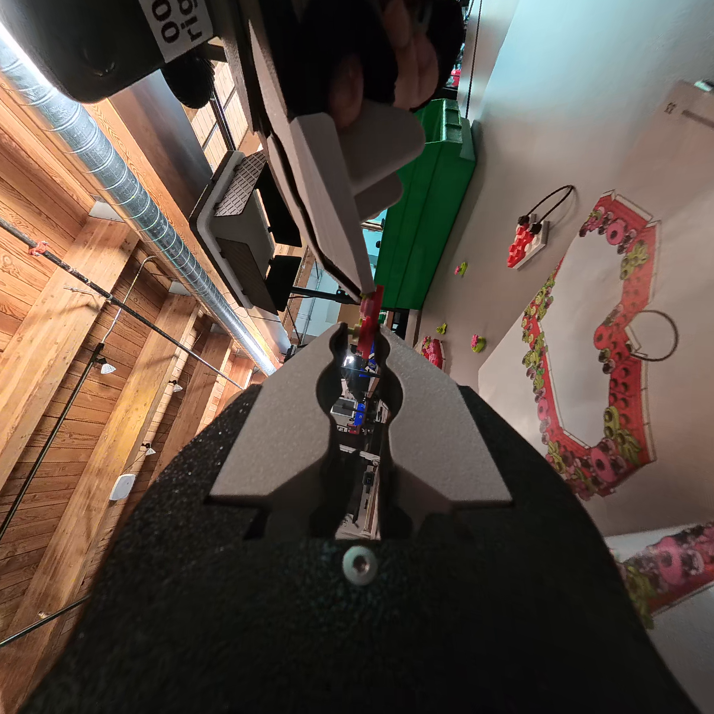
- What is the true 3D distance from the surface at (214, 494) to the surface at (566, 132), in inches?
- The segment joining the surface at (214, 494) and the surface at (566, 132) has a length of 10.0 in.
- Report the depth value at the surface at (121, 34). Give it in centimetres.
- The range from the camera to the surface at (121, 34) is 13.0 cm.
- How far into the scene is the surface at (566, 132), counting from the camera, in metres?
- The range from the camera to the surface at (566, 132) is 0.179 m.
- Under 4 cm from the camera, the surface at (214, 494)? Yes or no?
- No.
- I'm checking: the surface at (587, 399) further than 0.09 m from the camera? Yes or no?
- Yes.
